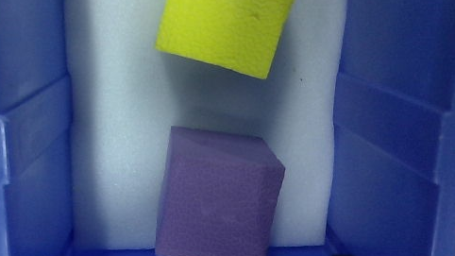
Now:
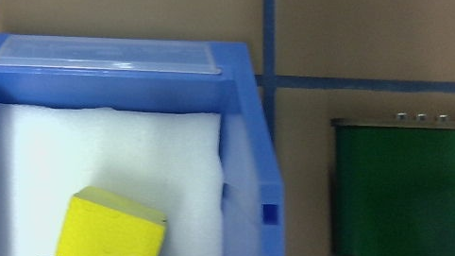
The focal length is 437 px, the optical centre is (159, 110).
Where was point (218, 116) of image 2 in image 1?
out of view
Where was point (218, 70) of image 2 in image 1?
out of view
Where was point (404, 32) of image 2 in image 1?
out of view
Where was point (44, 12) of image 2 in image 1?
out of view
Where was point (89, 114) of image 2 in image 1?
out of view
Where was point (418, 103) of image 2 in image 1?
out of view
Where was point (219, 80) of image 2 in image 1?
out of view
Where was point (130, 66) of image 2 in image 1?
out of view
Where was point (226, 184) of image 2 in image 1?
out of view
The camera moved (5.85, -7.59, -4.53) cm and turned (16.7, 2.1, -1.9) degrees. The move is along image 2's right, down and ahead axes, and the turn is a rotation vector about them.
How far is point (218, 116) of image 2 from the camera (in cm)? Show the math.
Same point in image 1: out of view, so can't triangulate
Depth ≈ 32.9 cm
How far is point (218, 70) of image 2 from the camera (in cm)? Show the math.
Same point in image 1: out of view, so can't triangulate
Depth ≈ 29.6 cm
